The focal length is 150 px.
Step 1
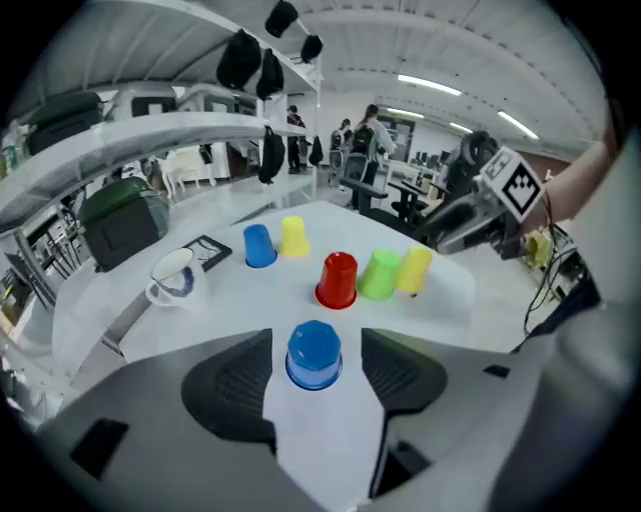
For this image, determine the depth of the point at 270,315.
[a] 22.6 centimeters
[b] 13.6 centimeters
a
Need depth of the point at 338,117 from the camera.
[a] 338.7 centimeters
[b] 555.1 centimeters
a
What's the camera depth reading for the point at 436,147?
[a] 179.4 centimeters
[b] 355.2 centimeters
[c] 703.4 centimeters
b
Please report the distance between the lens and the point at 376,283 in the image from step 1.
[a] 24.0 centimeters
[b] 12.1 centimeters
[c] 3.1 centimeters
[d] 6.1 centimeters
a
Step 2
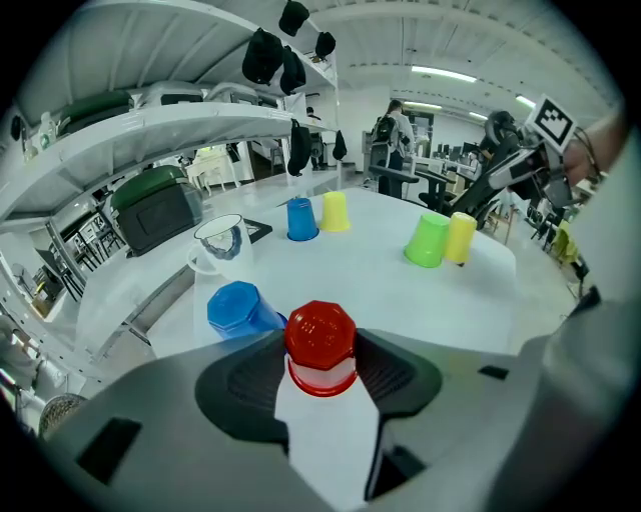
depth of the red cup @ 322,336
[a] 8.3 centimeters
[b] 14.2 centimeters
a
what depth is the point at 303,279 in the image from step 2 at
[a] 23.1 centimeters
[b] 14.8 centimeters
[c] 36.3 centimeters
a
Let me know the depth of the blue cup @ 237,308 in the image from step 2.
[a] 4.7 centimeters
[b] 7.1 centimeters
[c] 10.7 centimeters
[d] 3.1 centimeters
c
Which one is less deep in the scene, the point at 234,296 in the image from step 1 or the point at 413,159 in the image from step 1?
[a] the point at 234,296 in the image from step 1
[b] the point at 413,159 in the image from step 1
a
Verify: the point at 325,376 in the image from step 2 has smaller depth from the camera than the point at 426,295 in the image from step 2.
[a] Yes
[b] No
a
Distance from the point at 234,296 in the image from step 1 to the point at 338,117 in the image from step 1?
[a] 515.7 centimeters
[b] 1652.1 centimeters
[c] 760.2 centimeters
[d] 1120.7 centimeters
a
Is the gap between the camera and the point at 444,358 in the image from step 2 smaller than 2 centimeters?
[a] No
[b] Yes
a
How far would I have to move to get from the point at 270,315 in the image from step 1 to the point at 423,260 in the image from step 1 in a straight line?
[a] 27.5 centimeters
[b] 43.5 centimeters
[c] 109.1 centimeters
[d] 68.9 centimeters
a
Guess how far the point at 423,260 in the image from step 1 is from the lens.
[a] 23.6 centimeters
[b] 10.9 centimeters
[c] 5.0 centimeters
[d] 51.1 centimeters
a
